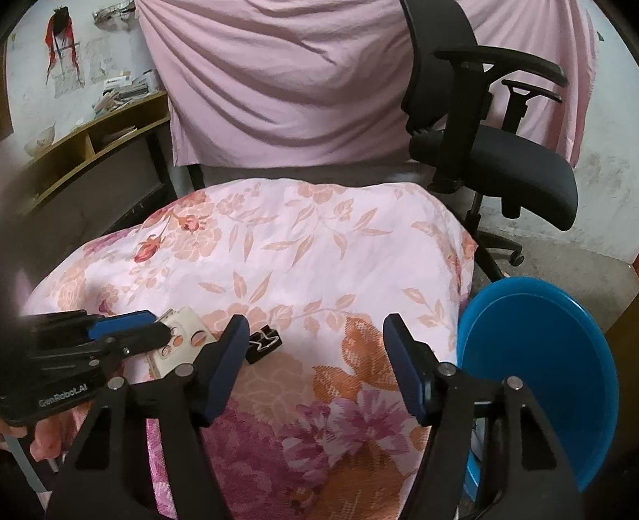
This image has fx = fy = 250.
Input: If I'm looking through this camera, how far away is point 373,44 (inches)?
Output: 23.7 inches
Input: What's the depth of point 209,370 in this frame (inches)?
Output: 2.8 inches
Input: Ranking point 479,80 and point 339,120 by distance from the camera, which comes out farther?
Output: point 339,120
Input: Point 346,301 vs point 121,257, which is nearer the lens?
Output: point 346,301
Input: From this vantage point, how far off is point 186,79 (inches)?
Output: 30.5 inches
Input: dist point 339,120 to point 479,80 (inches)?
Output: 25.4 inches
